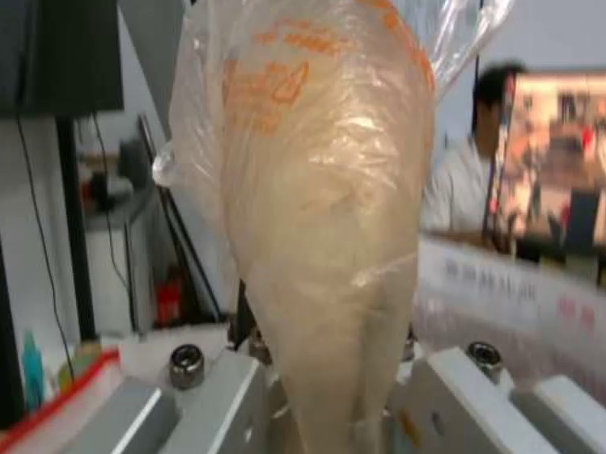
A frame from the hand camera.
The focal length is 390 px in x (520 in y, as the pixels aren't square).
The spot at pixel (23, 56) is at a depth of 680 mm.
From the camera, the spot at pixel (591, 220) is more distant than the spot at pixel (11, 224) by 217 mm.
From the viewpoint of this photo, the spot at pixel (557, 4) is 2873 mm away.
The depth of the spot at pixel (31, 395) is 832 mm.
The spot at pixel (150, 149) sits 2561 mm from the camera.
